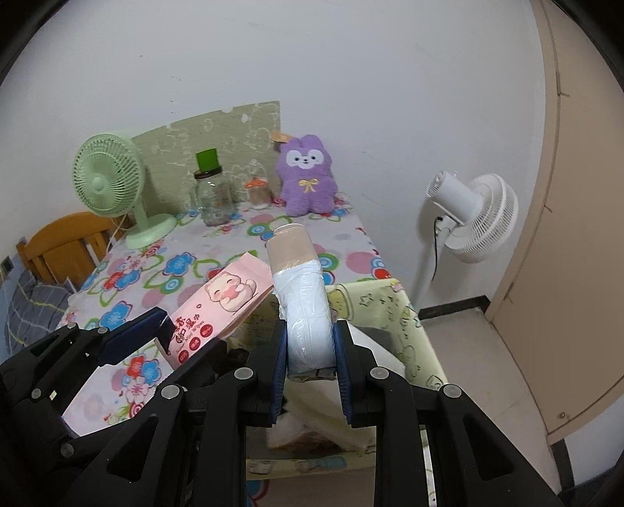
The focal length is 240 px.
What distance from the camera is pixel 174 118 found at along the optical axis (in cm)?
49.6

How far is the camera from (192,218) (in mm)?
623

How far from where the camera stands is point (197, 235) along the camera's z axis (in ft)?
1.746

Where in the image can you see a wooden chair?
[62, 242]

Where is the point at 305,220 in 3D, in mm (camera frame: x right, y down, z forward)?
(-9, -106, 541)

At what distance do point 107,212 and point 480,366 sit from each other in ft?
5.042

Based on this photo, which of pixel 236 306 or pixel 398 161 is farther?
pixel 398 161

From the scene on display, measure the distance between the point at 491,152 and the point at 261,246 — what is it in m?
0.858

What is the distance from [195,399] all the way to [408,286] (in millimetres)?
1009

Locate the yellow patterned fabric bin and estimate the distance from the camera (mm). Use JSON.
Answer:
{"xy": [394, 304], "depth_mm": 214}

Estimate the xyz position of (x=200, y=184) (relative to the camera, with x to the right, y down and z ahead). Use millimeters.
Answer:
(-258, -195, 500)

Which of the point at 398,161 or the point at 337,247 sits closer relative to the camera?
the point at 337,247

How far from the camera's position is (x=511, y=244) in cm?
85.0

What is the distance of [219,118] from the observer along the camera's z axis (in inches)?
20.63

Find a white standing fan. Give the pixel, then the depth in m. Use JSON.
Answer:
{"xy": [472, 218], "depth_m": 0.549}

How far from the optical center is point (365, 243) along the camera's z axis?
0.454 meters

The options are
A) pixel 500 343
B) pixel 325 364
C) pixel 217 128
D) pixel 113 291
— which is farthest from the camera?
pixel 500 343

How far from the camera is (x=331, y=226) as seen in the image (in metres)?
0.515

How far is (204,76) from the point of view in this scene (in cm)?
43.9

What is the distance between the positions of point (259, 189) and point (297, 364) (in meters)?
0.546

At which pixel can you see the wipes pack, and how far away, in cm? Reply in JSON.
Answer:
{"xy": [218, 304], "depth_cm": 13.8}
